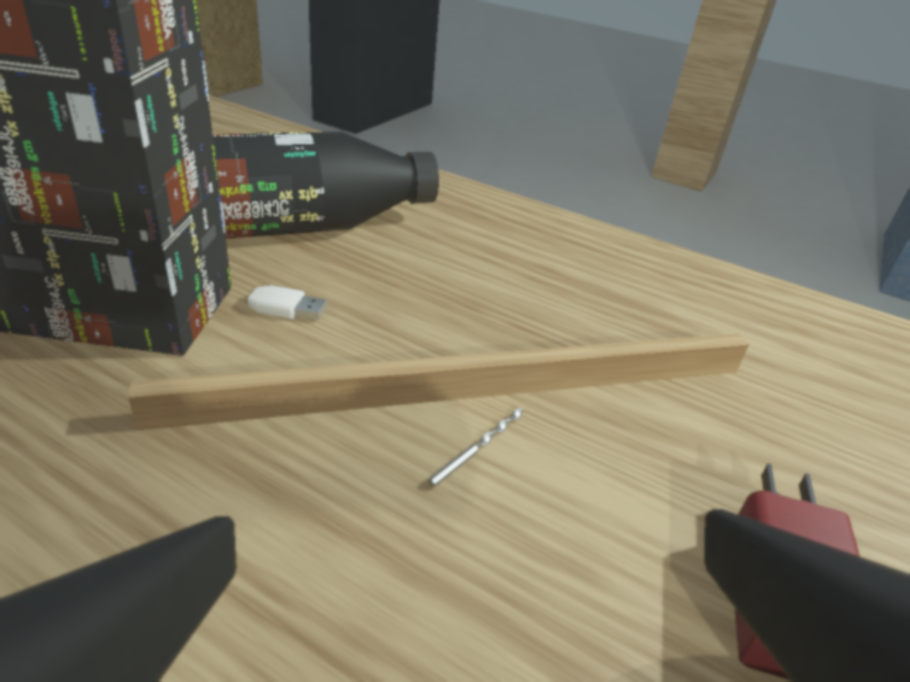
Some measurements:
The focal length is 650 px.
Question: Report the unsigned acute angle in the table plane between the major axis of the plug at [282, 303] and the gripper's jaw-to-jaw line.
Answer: about 10°

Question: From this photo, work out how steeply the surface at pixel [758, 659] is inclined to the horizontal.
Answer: about 90°

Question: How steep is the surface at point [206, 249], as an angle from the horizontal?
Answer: about 90°

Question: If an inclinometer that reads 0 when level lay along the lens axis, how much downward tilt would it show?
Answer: about 36°

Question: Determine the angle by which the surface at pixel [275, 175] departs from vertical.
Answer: about 33°

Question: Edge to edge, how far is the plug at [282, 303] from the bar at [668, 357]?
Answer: about 2.1 inches

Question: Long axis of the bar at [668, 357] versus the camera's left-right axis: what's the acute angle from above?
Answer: about 14°

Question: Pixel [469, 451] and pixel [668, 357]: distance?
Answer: about 4.1 inches

